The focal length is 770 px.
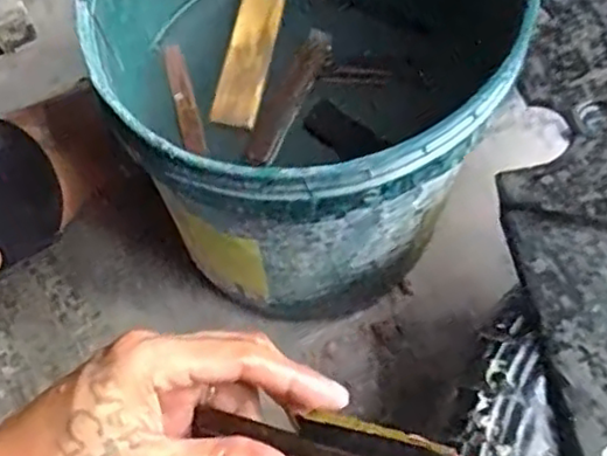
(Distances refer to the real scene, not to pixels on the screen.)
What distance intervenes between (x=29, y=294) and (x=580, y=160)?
545mm

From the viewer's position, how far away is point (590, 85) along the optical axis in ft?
1.890

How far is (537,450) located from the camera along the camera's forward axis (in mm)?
483

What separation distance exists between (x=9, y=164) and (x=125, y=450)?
0.331 meters

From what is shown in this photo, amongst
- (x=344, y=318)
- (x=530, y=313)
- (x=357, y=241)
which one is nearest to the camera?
(x=530, y=313)

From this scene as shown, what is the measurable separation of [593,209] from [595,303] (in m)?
0.065

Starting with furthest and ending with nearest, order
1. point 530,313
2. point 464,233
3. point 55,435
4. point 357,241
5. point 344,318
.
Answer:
point 464,233
point 344,318
point 357,241
point 530,313
point 55,435

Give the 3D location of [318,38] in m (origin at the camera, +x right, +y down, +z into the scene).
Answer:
(0.011, -0.161, 0.670)

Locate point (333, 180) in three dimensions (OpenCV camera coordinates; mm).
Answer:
(17, -28, 472)

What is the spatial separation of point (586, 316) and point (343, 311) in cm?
27.1

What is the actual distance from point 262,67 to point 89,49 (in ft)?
0.591

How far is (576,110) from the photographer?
1.855 ft

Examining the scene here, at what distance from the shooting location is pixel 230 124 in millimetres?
631

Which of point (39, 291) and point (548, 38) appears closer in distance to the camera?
point (548, 38)

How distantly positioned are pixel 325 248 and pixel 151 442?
29.5 cm

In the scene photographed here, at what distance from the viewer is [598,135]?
21.90 inches

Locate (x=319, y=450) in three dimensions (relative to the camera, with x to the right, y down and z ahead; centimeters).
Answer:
(0.7, 9.3, 31.9)

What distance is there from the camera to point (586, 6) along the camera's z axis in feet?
1.992

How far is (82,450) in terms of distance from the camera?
0.978 feet

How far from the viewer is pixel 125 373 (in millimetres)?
308

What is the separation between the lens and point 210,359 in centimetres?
32.2

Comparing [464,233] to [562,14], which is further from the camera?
[464,233]

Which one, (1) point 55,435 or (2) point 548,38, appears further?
(2) point 548,38
